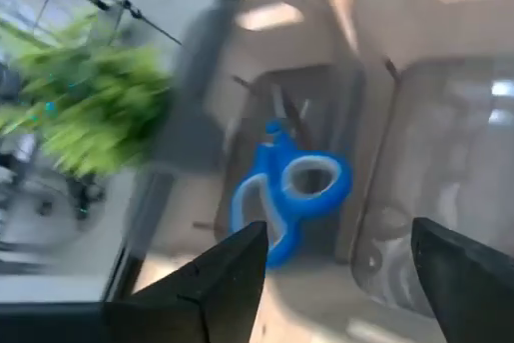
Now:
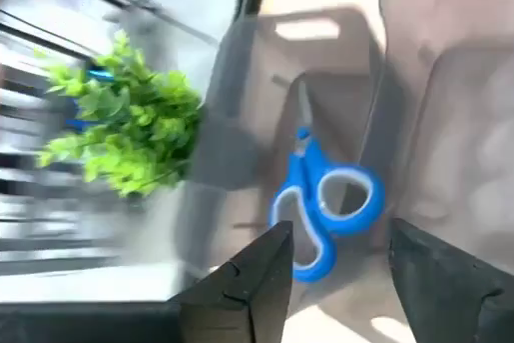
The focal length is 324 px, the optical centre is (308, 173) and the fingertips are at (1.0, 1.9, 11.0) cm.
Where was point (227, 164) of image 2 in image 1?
[190, 151]
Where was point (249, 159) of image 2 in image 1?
[212, 149]
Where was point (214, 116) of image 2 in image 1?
[179, 103]
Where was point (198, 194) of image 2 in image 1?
[154, 179]
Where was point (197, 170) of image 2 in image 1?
[157, 154]
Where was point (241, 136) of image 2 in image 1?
[206, 123]
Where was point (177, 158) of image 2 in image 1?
[139, 139]
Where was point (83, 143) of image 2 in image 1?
[38, 115]
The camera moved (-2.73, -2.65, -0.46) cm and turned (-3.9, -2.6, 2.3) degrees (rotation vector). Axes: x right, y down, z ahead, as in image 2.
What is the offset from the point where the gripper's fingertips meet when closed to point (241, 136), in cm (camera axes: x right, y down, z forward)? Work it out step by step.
Match in image 1: (206, 123)
Lens distortion: small
Corrected for the turn = (206, 123) rotated by (3.9, 2.6, -2.3) degrees = (218, 105)
Disparity in y = 105 - 136 = -31 px
Pixels from centre = 105 - 173 = -68 px
Depth = (focal length * move down - pixels from centre * move ahead) / disparity = (324 * (-2.65) - (-68) * (-0.46)) / (-31) = (-858.6 - 31.28) / (-31) = -889.88 / (-31) = 28.7 cm
Right of the camera = (x - centre x) * depth / focal length = (241 - 308) * 28.7 / 324 = -5.9 cm
Down from the camera = (y - centre y) * depth / focal length = (136 - 173) * 28.7 / 324 = -3.3 cm
From the fingertips = (right, down, depth) - fingertips = (-5.9, -3.3, 28.7) - (1.0, 1.9, 11.0) = (-6.9, -5.2, 17.7) cm
Between the fingers? no
